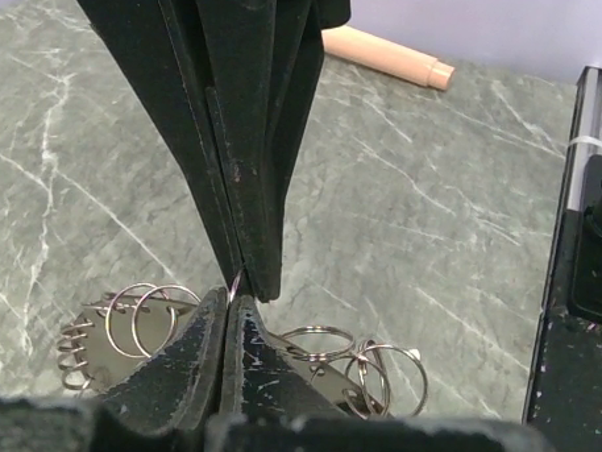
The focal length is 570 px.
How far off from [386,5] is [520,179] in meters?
0.315

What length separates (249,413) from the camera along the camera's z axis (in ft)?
0.244

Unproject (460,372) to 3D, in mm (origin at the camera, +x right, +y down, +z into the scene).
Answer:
(104, 96, 379)

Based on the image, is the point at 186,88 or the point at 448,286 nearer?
the point at 186,88

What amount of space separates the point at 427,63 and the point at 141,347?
1.421 ft

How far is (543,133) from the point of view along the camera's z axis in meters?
0.586

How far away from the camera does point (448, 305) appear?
0.418 metres

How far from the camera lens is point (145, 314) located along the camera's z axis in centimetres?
38.7

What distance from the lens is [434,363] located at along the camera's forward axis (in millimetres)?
382

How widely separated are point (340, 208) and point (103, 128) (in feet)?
0.810

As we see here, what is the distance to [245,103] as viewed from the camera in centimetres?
12.2

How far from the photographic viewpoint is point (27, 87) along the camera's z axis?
589mm

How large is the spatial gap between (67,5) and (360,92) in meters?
0.419

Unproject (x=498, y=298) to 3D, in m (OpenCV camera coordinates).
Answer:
(0.143, 0.053, 0.426)

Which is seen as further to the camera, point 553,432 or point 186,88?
point 553,432

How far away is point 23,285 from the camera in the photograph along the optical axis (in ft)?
1.315

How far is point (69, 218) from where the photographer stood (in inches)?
17.85

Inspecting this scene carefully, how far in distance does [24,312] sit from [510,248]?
1.219ft

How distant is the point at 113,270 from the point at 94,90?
262 millimetres

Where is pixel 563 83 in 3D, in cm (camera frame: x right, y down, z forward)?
(29.2, -15.9, 66.2)

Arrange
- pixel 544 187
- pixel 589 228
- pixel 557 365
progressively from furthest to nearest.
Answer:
pixel 544 187, pixel 589 228, pixel 557 365

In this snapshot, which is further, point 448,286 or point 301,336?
point 448,286

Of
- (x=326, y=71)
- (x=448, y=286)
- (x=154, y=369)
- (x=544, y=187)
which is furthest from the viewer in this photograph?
(x=326, y=71)
